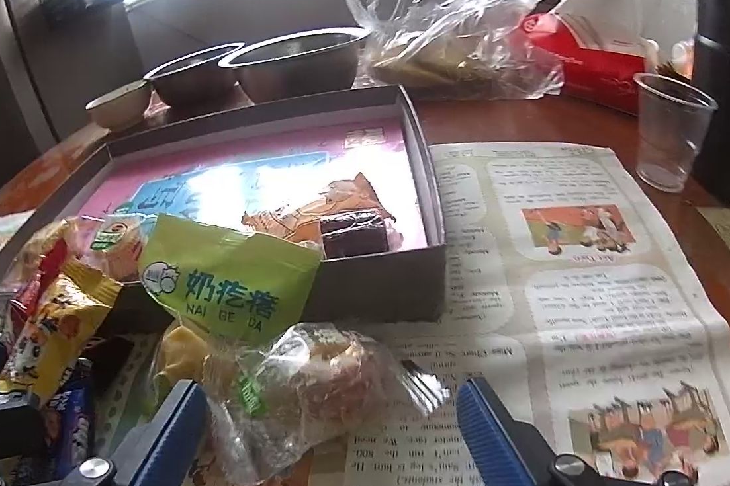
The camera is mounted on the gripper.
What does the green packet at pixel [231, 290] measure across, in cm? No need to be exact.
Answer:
4cm
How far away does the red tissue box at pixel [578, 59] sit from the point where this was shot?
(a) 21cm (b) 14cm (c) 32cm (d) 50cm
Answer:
c
